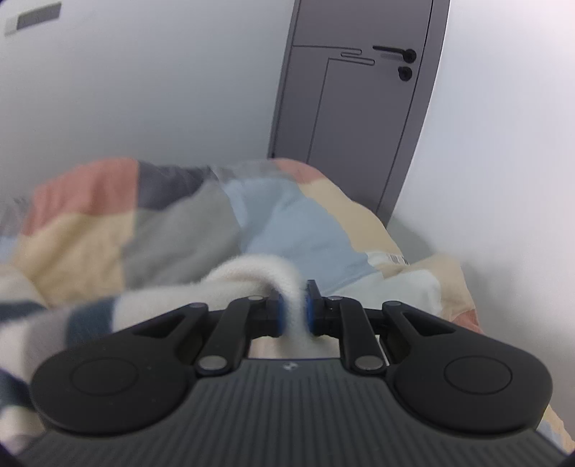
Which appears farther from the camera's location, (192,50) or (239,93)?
(239,93)

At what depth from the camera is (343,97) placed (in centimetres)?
104.9

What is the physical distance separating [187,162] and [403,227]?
1.25 meters

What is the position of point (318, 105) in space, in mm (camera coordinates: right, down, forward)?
(122, -562, 1204)

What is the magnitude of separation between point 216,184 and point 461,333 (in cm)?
39.5

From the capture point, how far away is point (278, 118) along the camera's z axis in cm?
155.3

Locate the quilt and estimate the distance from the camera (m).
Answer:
[180,222], 0.335 m

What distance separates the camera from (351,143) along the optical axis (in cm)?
106.1

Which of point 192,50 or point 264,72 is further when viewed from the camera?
point 264,72

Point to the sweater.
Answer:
(251, 272)

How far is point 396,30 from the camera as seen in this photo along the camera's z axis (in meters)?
0.72

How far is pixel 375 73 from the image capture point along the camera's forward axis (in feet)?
2.86

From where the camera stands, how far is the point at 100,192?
1.101 ft

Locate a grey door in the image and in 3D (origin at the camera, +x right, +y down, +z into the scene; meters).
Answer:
(356, 107), at (0.252, -0.463, 0.997)

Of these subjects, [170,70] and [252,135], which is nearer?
[170,70]

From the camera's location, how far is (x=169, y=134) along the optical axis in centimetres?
136.0

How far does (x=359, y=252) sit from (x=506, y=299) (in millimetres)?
572

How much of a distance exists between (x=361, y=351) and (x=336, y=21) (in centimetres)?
131.9

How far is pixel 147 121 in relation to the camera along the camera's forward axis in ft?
4.09

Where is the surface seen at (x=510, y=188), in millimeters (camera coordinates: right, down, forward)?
(564, -89, 530)
